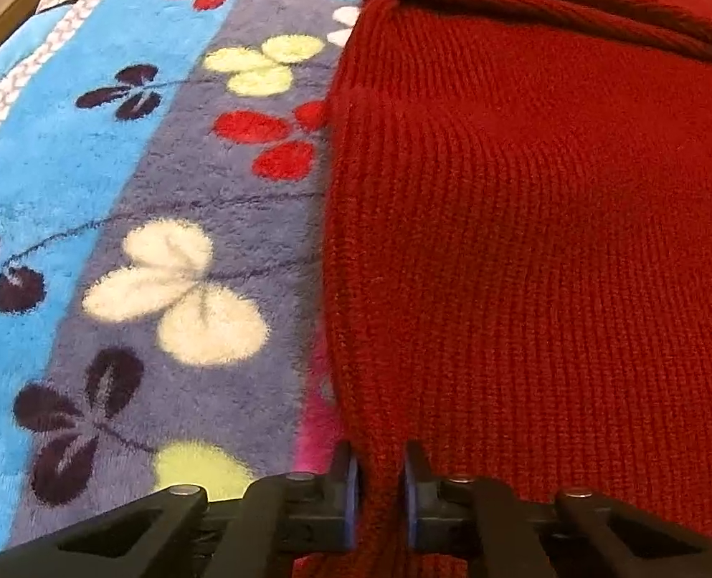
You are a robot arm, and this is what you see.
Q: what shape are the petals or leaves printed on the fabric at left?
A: Rounded ovals
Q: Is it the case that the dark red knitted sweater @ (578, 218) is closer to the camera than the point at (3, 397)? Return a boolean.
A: False
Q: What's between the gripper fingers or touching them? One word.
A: Fabric
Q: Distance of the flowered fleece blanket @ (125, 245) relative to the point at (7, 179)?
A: 97 mm.
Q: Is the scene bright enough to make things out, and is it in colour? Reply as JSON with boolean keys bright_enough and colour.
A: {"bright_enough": true, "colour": true}
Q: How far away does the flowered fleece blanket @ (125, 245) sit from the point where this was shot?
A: 218 mm.
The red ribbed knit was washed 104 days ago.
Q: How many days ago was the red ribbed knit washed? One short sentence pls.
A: It was washed 104 days ago.
